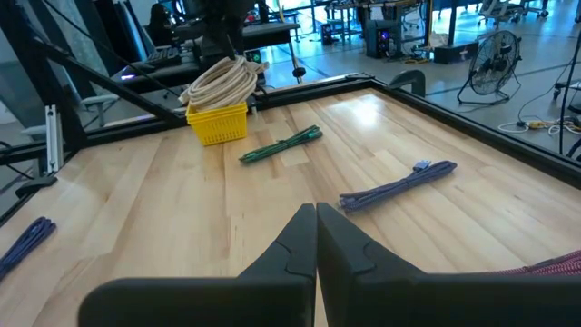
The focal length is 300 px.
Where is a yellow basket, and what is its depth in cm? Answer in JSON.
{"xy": [219, 125], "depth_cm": 56.1}
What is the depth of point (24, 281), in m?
0.327
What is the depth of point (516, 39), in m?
2.713
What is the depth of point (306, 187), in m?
0.408
